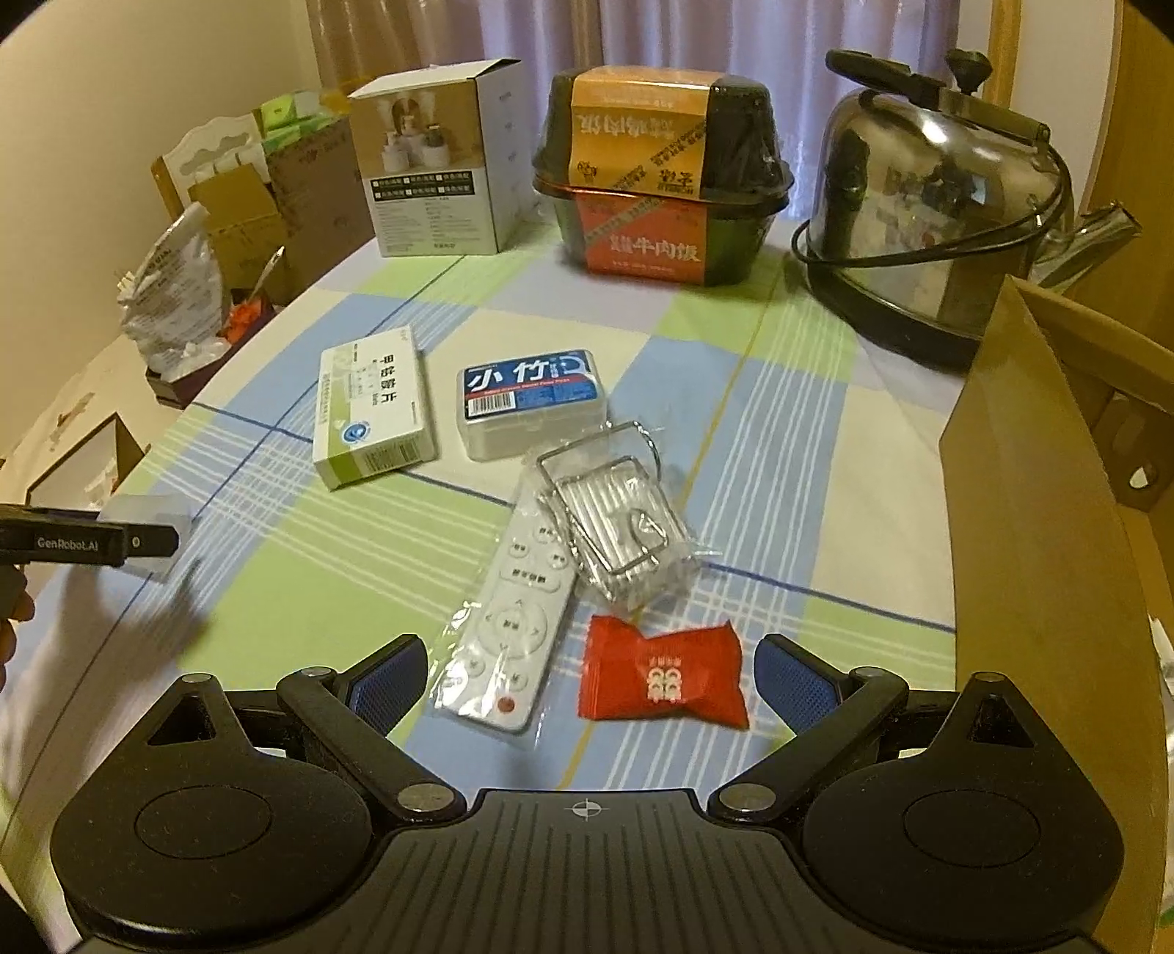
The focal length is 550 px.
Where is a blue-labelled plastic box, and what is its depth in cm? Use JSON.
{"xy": [533, 400], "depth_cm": 29.9}
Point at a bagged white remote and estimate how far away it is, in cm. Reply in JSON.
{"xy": [511, 624], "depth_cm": 23.4}
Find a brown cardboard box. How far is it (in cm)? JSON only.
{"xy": [1043, 477], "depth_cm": 16.2}
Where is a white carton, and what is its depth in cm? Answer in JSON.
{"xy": [441, 169], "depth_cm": 41.3}
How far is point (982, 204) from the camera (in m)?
0.255
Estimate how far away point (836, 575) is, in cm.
25.4
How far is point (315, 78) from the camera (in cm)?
126.1
